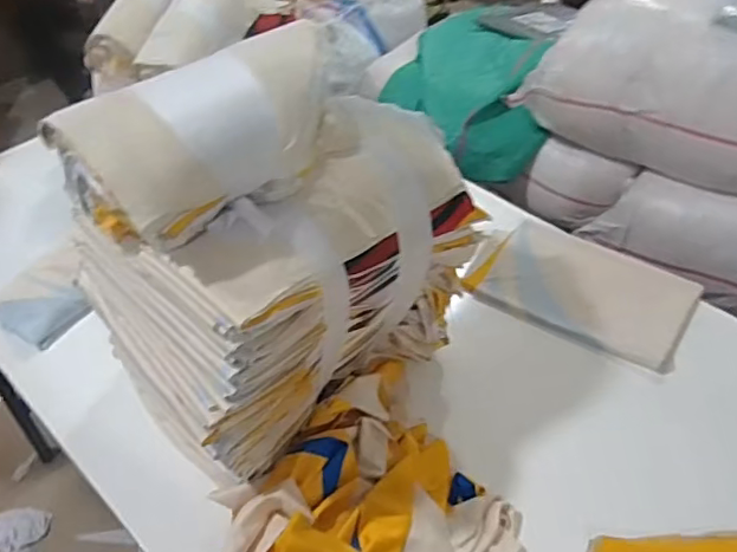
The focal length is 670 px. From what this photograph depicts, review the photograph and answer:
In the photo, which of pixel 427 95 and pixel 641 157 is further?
pixel 427 95

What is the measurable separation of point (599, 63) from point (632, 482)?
832 millimetres

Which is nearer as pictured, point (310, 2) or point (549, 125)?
point (549, 125)

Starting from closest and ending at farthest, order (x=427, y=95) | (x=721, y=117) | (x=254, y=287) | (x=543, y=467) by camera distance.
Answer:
(x=254, y=287)
(x=543, y=467)
(x=721, y=117)
(x=427, y=95)

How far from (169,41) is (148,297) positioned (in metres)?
0.67

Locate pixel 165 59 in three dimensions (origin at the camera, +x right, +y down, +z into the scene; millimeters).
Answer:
(-357, -379, 1163)

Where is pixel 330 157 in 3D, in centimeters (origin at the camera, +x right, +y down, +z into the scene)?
(-4.2, -12.7, 72.7)

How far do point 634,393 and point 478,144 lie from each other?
0.73 m

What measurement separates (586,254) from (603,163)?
46.9 cm

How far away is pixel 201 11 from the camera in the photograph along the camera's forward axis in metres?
1.18

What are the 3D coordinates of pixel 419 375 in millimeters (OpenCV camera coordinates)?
(68, 136, 922)

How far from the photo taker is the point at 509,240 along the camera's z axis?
3.707 feet

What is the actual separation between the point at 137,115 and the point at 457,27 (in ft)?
4.60

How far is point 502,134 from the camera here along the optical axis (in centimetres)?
148.0

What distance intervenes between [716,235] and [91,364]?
44.34 inches

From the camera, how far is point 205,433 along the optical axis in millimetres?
645

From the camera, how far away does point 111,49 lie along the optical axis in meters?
1.16

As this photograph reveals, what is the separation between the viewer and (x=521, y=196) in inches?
61.97

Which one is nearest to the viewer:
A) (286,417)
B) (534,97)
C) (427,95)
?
(286,417)

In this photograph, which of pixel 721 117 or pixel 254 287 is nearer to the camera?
pixel 254 287

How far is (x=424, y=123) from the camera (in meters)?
0.84

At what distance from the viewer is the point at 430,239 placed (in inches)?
30.39

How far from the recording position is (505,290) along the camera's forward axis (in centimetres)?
102.7
